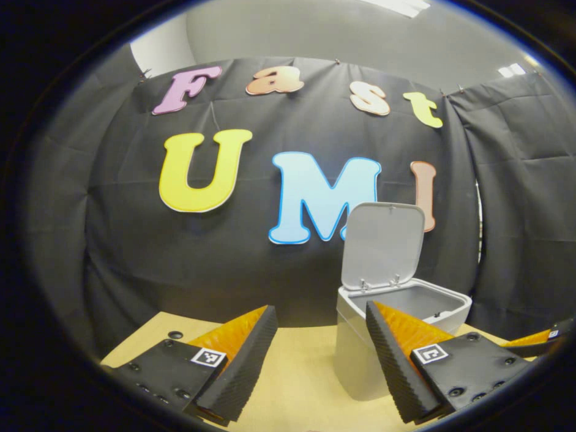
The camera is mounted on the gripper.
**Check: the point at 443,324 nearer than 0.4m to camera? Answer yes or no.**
yes

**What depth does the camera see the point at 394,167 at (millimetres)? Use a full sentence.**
Seen from the camera, the point at 394,167 lies at a depth of 706mm.

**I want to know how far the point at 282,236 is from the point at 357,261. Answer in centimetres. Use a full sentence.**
A straight line from the point at 282,236 to the point at 357,261 would be 29.5cm long.

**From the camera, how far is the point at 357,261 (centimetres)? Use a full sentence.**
The point at 357,261 sits 39.7cm from the camera.

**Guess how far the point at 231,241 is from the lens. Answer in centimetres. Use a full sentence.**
The range from the camera to the point at 231,241 is 65.1cm.

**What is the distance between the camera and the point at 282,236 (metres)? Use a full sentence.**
In this image, the depth of the point at 282,236 is roughly 0.637m.

